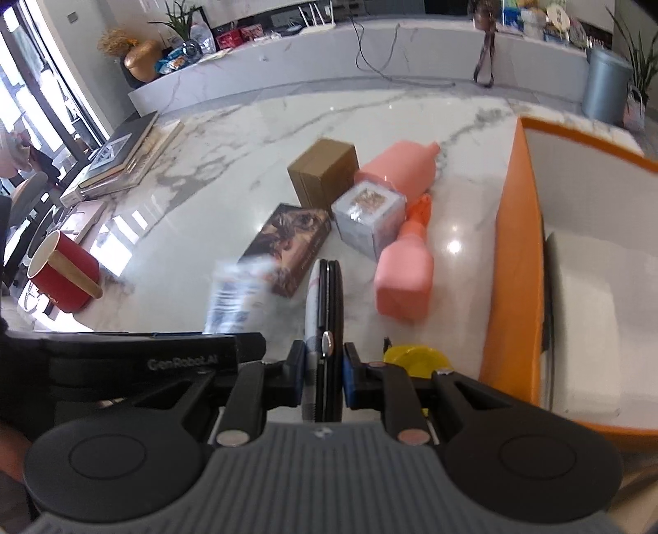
Operator: Which sits in front relative to the camera, pixel (x=566, y=281) or pixel (x=168, y=164)?
Robot: pixel (x=566, y=281)
Operator: is the camera less than 50 cm away from pixel (x=487, y=337)
Write 1 for yes and 0 for no.
Robot: 1
Operator: pixel (x=98, y=341) or pixel (x=449, y=221) nearer to camera
Robot: pixel (x=98, y=341)
Operator: At what distance from the camera does pixel (x=132, y=94) appear, in cm? Number only.
Robot: 184.1
Operator: Where along the depth axis is pixel (x=395, y=100), counting from the camera, in cm? Number only.
Robot: 44.2
Operator: What's the as-the-crow-flies distance from pixel (x=168, y=164) to pixel (x=487, y=337), in cm? Number only.
Robot: 56.3
